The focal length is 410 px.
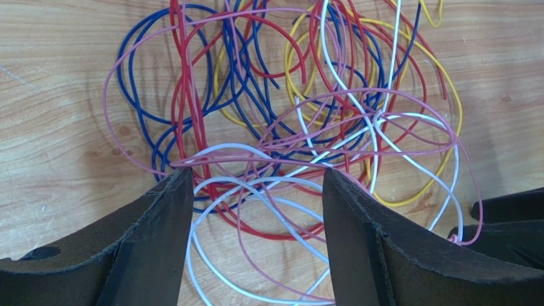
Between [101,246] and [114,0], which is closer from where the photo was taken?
[101,246]

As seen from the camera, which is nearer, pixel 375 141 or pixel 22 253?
pixel 22 253

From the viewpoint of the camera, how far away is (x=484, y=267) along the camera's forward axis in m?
0.066

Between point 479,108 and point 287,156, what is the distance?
0.162 m

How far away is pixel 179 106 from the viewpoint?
0.211 metres

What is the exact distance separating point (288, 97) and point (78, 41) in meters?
0.115

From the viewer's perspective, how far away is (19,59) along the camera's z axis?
18.2cm

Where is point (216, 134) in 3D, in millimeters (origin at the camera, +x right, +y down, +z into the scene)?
(-30, -10, 220)

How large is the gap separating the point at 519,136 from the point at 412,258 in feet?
0.969

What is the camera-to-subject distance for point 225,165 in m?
0.220

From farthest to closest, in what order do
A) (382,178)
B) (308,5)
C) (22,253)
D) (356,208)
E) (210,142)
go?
1. (382,178)
2. (308,5)
3. (210,142)
4. (22,253)
5. (356,208)

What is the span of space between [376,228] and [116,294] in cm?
5.5

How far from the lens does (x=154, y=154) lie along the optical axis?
0.202 metres

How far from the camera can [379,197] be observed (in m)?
0.262

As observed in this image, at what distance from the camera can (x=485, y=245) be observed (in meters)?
0.247

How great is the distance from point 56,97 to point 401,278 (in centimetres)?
17.8

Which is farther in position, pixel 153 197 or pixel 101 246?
pixel 153 197

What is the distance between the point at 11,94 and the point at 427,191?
25.0 cm

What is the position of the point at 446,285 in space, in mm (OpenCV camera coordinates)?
(23, 17, 54)

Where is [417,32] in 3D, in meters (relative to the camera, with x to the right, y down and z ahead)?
(0.099, -0.083, 0.277)

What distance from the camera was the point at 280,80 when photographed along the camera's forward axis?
0.235m

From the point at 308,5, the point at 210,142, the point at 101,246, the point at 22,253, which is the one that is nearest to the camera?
the point at 101,246

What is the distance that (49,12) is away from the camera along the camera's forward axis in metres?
0.187
